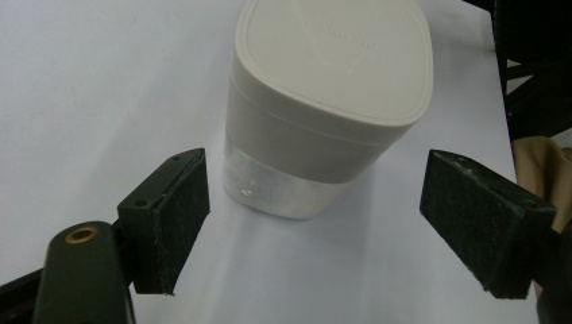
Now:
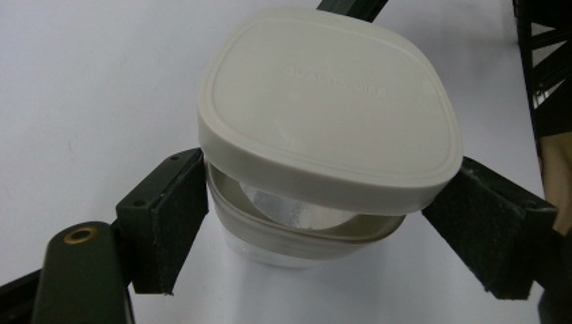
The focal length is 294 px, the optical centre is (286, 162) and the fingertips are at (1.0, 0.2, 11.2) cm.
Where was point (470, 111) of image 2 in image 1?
[451, 107]
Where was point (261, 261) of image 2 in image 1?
[255, 208]
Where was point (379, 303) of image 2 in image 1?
[365, 257]
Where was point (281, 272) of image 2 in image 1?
[274, 220]
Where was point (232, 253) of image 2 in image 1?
[228, 197]
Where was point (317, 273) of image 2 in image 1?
[308, 224]
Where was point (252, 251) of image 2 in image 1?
[249, 196]
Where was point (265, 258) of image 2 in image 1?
[260, 204]
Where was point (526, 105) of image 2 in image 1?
[502, 107]
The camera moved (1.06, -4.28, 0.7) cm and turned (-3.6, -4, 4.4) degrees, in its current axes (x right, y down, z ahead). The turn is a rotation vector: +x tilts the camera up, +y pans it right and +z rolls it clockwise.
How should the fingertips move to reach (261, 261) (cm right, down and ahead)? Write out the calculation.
Same point in image 1: (255, 208)
Lens distortion: small
With the camera's turn undone = (255, 208) rotated by (3.6, 4, -4.4) degrees = (279, 191)
Parallax in y = 191 - 261 = -70 px
Pixels from centre = 191 - 162 = 29 px
Depth = (focal length * move down - pixels from centre * move ahead) / parallax = (294 * (-4.28) - 29 * 0.7) / (-70) = (-1258.32 - 20.3) / (-70) = -1278.62 / (-70) = 18.3 cm
Right of the camera = (x - centre x) * depth / focal length = (261 - 286) * 18.3 / 294 = -1.6 cm
Down from the camera = (y - centre y) * depth / focal length = (261 - 162) * 18.3 / 294 = 6.2 cm
From the fingertips = (right, down, depth) - fingertips = (-1.6, 6.2, 18.3) - (1.0, 0.2, 11.2) = (-2.6, 6.0, 7.1) cm
Between the fingers? no
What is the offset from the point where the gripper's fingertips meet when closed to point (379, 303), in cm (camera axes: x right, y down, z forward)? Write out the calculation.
Same point in image 1: (365, 257)
Lens distortion: small
With the camera's turn undone = (365, 257) rotated by (3.6, 4, -4.4) degrees = (392, 232)
Parallax in y = 232 - 303 = -71 px
Pixels from centre = 232 - 162 = 70 px
Depth = (focal length * move down - pixels from centre * move ahead) / parallax = (294 * (-4.28) - 70 * 0.7) / (-71) = (-1258.32 - 49) / (-71) = -1307.32 / (-71) = 18.4 cm
Right of the camera = (x - centre x) * depth / focal length = (379 - 286) * 18.4 / 294 = 5.8 cm
Down from the camera = (y - centre y) * depth / focal length = (303 - 162) * 18.4 / 294 = 8.8 cm
From the fingertips = (right, down, depth) - fingertips = (5.8, 8.8, 18.4) - (1.0, 0.2, 11.2) = (4.8, 8.6, 7.2) cm
Between the fingers? no
